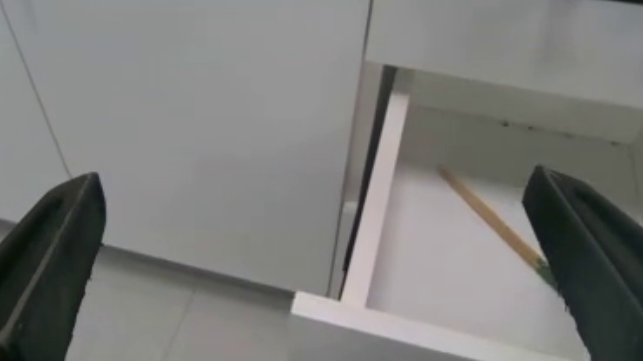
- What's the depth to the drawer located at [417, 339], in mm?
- 364mm.
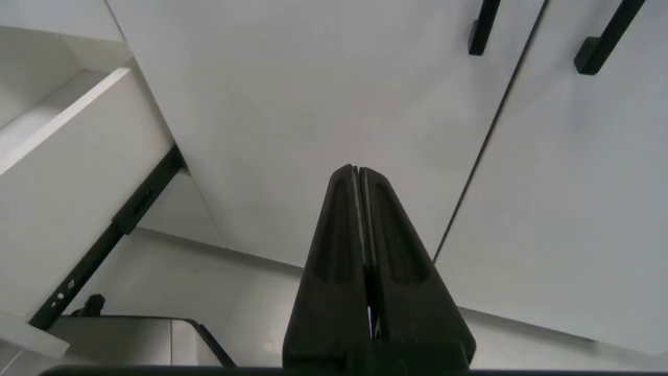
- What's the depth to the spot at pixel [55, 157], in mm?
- 348mm.
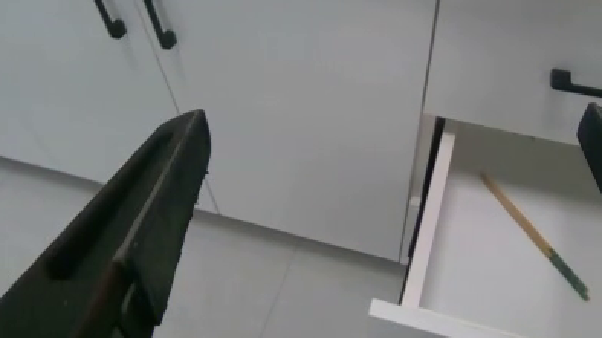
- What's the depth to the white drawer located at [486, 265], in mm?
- 706mm.
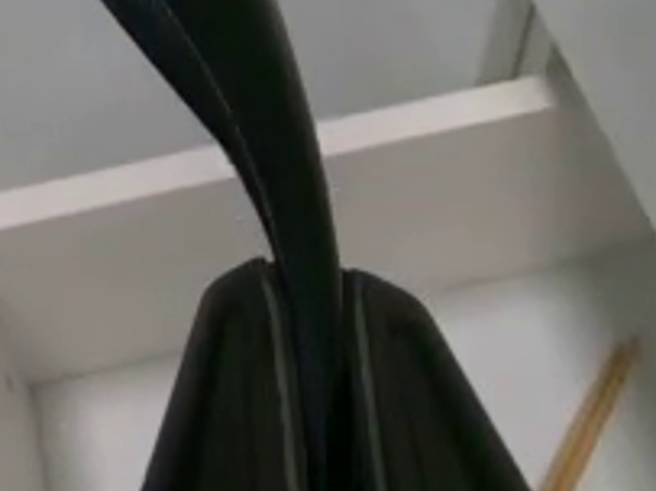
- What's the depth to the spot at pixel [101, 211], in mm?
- 431mm.
